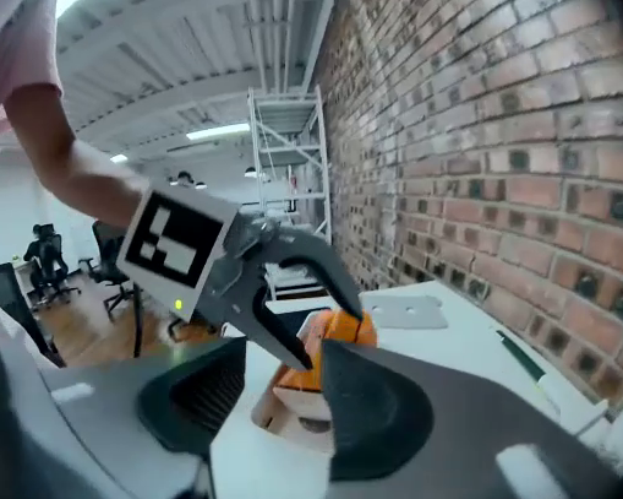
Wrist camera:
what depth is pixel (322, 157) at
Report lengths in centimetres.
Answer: 141.6 cm
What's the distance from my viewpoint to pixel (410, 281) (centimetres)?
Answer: 65.1 cm
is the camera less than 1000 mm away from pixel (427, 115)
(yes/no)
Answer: yes
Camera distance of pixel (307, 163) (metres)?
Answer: 2.089 m
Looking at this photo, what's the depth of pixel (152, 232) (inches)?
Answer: 3.8 in
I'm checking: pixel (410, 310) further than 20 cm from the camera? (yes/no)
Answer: yes
